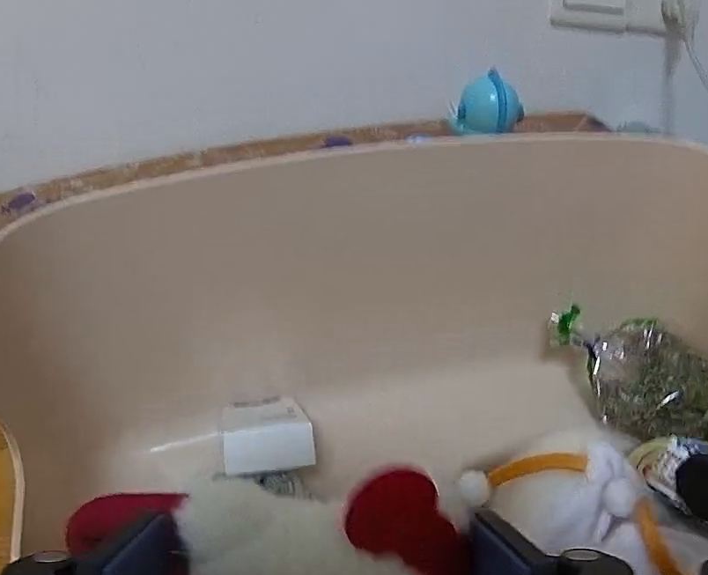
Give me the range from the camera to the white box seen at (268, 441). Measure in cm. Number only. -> 21.2
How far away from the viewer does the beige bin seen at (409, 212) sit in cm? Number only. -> 24.0
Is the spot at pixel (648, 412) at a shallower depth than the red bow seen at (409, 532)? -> no
